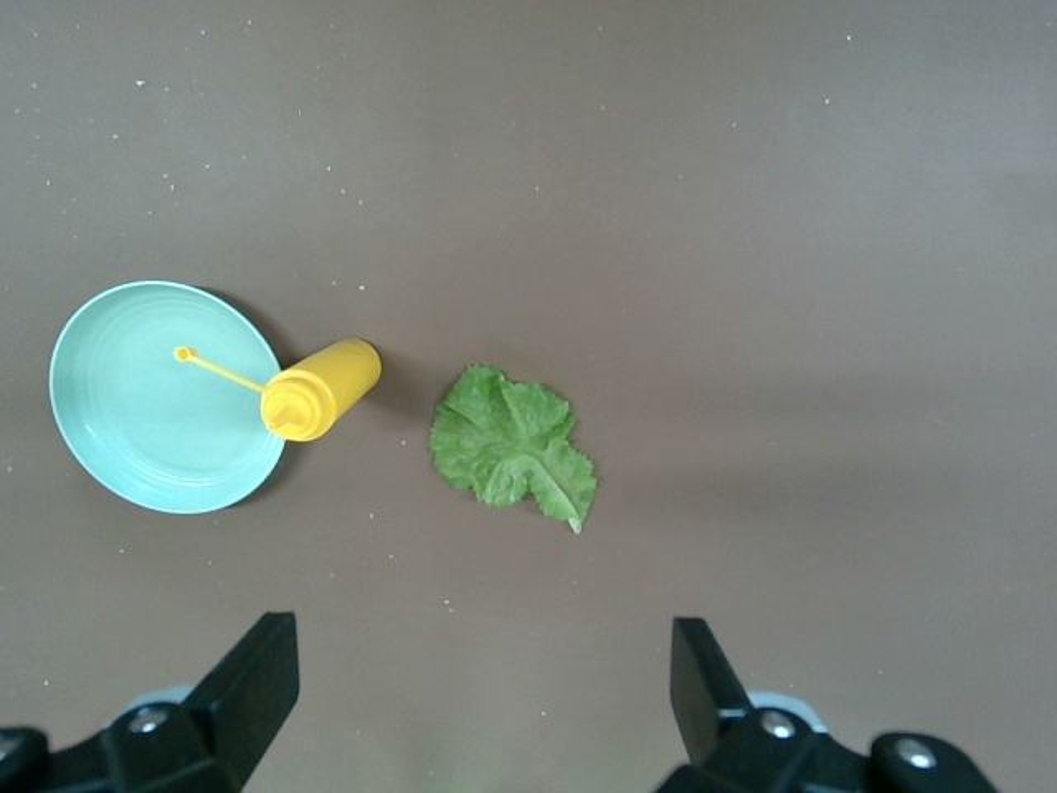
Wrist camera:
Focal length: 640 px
Let's figure out how wide the green lettuce leaf at column 501, row 446 is.
=> about 0.146 m
The yellow squeeze bottle at column 306, row 397 or the green lettuce leaf at column 501, row 446, which one's closer?
=> the yellow squeeze bottle
Need depth of the mint-green plate at column 174, row 436 from the camera.
=> about 0.554 m
